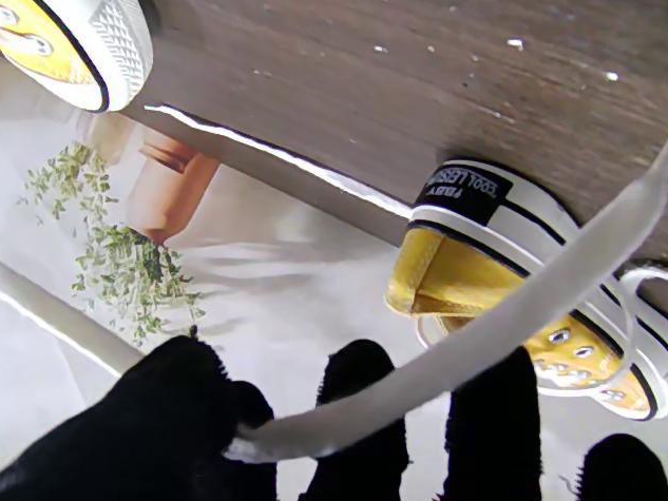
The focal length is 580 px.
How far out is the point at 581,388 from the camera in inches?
10.72

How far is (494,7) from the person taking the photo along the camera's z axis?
13.8 cm

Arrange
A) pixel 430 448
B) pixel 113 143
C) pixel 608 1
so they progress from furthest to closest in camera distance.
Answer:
pixel 113 143 → pixel 430 448 → pixel 608 1

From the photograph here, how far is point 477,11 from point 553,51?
0.065ft

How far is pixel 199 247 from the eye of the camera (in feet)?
1.857

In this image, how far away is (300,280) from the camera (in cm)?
52.4

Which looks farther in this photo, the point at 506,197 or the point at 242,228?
the point at 242,228

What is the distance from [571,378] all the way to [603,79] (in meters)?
0.162

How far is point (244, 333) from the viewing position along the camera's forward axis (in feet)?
1.737

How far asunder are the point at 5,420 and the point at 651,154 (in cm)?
64.5

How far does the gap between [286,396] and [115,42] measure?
337 mm

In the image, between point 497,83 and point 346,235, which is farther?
point 346,235

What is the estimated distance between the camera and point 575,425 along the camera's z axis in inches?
16.32

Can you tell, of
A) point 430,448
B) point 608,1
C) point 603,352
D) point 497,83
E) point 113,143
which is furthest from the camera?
point 113,143

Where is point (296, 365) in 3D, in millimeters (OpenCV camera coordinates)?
(-34, 103, 505)

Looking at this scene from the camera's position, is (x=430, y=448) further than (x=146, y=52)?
Yes

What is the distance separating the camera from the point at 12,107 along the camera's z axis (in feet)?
2.243

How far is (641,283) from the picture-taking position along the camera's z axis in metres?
0.244

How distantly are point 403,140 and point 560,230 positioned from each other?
0.077m

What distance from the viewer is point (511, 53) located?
0.495 feet

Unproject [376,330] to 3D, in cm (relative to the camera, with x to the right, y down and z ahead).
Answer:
(3.6, 7.0, 48.9)

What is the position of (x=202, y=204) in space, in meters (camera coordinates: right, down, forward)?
(-0.131, -0.044, 0.576)

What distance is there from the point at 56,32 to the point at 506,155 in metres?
0.175
